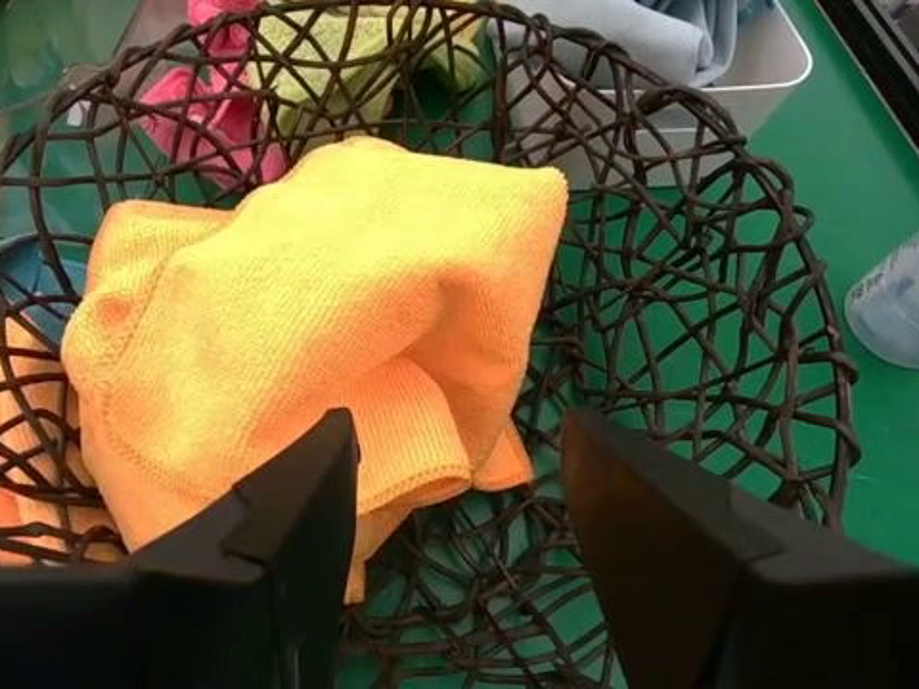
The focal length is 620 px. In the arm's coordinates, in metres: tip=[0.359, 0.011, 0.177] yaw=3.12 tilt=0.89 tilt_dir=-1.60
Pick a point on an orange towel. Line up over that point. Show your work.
Orange towel: at (324, 305)
Where the gripper would land: (420, 598)
Gap right in the picture ≈ -0.031 m
Gap up in the picture ≈ 0.060 m
Picture right, in the arm's axes = (cos(yaw), sin(yaw)) = (cos(3.12), sin(3.12)) = (-1.000, 0.022)
Picture up, in the arm's axes = (-sin(yaw), cos(yaw)) = (-0.022, -1.000)
Move = gap right · picture right + gap up · picture up = -0.031 · (-1.000, 0.022) + 0.060 · (-0.022, -1.000) = (0.030, -0.061) m
Goal = tip + move = (0.359, 0.011) + (0.030, -0.061) = (0.389, -0.050) m
Distance to move = √(0.030² + (-0.061)²) = 0.068 m
Already lined up (within 0.02 m)? 0.068 ≥ 0.02, so no
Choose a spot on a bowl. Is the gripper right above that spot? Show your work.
Bowl: at (688, 268)
Where the gripper would land: (420, 598)
Gap right in the picture ≈ 0.121 m
Gap up in the picture ≈ 0.131 m
Picture right, in the arm's axes = (cos(yaw), sin(yaw)) = (cos(3.12), sin(3.12)) = (-1.000, 0.022)
Picture up, in the arm's axes = (-sin(yaw), cos(yaw)) = (-0.022, -1.000)
Move = gap right · picture right + gap up · picture up = 0.121 · (-1.000, 0.022) + 0.131 · (-0.022, -1.000) = (-0.124, -0.128) m
Goal = tip + move = (0.359, 0.011) + (-0.124, -0.128) = (0.235, -0.117) m
Distance to move = √((-0.124)² + (-0.128)²) = 0.178 m
Lined up (within 0.02 m)? 0.178 ≥ 0.02, so no
